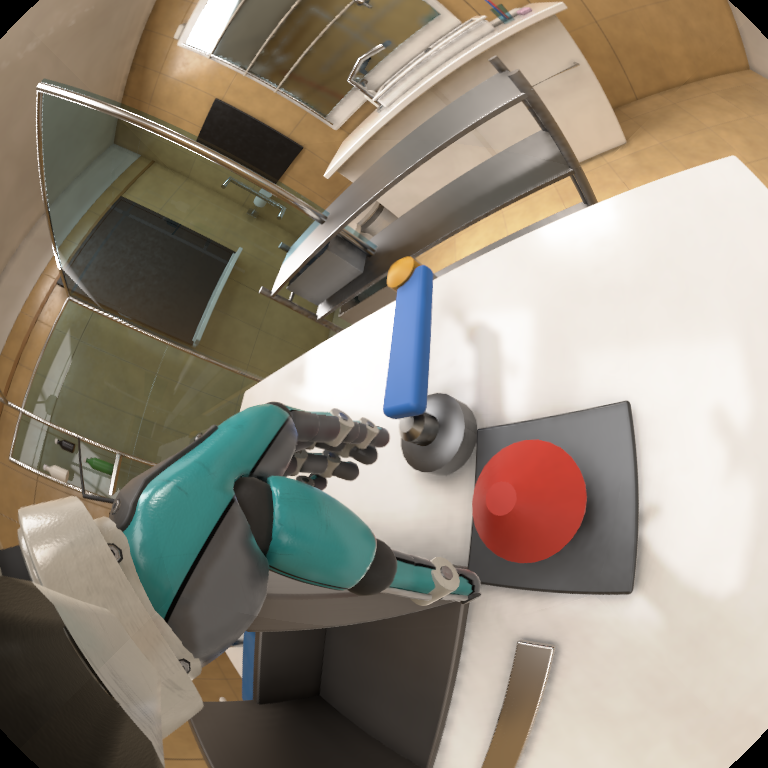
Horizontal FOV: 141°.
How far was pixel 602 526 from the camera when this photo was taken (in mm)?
138

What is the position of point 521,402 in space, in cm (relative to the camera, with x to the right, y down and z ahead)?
(10.7, 1.4, 22.5)

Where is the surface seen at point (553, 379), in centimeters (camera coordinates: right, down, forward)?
(12.7, -0.3, 21.0)

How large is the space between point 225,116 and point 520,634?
2.707 metres

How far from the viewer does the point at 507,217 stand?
1.498 metres

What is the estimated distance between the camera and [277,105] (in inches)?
55.21

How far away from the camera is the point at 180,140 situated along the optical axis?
49.0 centimetres

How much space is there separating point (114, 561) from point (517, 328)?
281 millimetres

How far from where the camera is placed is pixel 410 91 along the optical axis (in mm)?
1014

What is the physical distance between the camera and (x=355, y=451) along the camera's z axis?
0.435 feet

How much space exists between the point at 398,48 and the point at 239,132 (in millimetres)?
1259

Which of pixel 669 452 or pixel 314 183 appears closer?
pixel 669 452

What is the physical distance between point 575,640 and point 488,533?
0.365ft

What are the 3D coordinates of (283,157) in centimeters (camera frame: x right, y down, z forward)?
(-74.6, -168.1, 179.9)

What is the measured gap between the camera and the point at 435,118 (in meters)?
0.513

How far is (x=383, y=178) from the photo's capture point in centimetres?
56.7

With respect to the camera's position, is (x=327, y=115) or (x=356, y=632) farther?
(x=327, y=115)

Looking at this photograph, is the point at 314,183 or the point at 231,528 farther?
the point at 314,183

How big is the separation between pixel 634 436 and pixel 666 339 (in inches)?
2.89

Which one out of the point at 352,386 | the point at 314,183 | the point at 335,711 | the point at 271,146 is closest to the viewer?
the point at 335,711

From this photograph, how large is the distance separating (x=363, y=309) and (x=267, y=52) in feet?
5.936

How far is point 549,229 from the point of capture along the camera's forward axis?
252mm

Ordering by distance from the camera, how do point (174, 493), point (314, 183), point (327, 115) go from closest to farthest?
point (174, 493) < point (327, 115) < point (314, 183)
